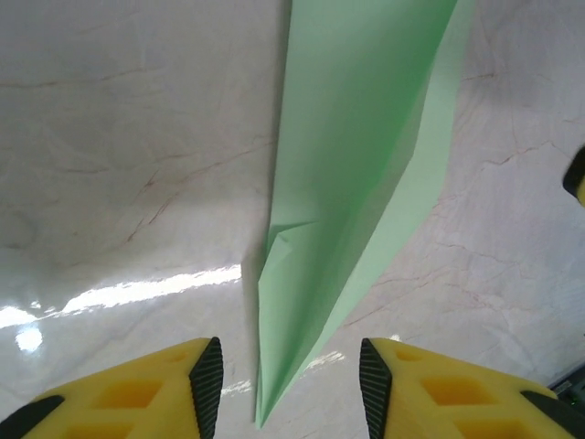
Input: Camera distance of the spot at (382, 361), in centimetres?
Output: 7.6 cm.
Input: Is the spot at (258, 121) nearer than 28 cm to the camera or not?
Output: Yes.
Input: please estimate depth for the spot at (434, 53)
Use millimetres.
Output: 156 mm.
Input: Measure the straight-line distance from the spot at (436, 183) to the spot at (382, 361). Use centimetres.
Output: 12.9 cm.
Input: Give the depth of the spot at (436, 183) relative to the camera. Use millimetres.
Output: 182 mm.
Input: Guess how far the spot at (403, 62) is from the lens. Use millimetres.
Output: 148 mm.
